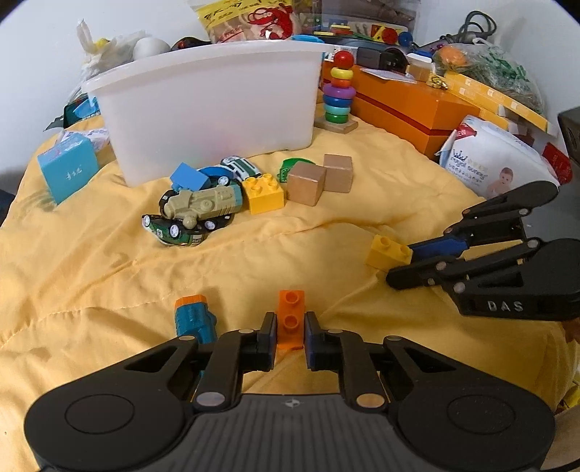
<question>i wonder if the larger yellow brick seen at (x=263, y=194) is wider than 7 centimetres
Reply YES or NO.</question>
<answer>NO.</answer>
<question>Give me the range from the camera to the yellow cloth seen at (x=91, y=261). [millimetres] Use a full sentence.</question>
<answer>The depth of the yellow cloth seen at (x=91, y=261) is 186 millimetres.</answer>
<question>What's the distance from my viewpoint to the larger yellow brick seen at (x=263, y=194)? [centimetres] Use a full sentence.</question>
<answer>The estimated depth of the larger yellow brick seen at (x=263, y=194) from the camera is 23.2 centimetres.</answer>
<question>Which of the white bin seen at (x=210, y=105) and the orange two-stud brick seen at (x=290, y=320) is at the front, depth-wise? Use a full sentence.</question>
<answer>Comparing the white bin seen at (x=210, y=105) and the orange two-stud brick seen at (x=290, y=320), the smaller distance from the camera belongs to the orange two-stud brick.</answer>
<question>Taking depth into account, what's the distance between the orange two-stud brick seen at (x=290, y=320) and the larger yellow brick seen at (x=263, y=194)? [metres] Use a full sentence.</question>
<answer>The Euclidean distance from the orange two-stud brick seen at (x=290, y=320) to the larger yellow brick seen at (x=263, y=194) measures 0.126 metres.</answer>
